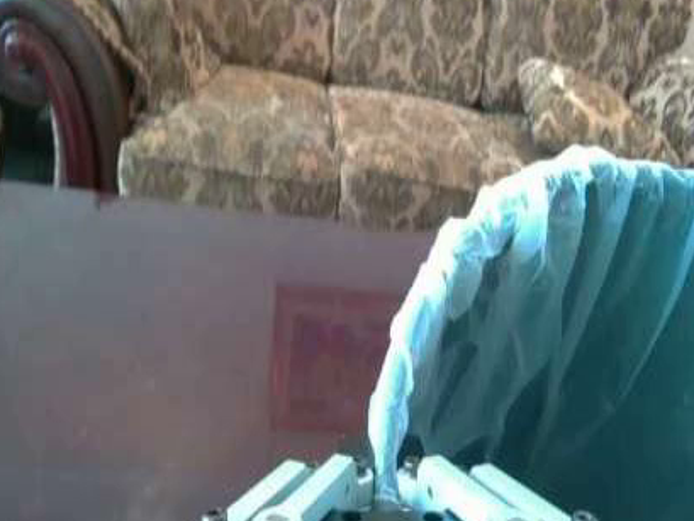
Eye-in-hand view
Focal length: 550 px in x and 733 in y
Is the spot at pixel [285, 9] or the spot at pixel [128, 26] the nearer one?

The spot at pixel [128, 26]

Going by depth from the camera, is the spot at pixel [620, 452] the nearer one relative to the linkages at [474, 509]? Yes or no?

No

In this picture, how far from the camera is the spot at pixel [29, 430]?

0.536 metres

What's the distance from my viewpoint to the spot at pixel [306, 126]?

1.473 metres

How much distance lies between the spot at pixel [285, 9] and the linkages at [474, 509], point to point?

1.739 metres

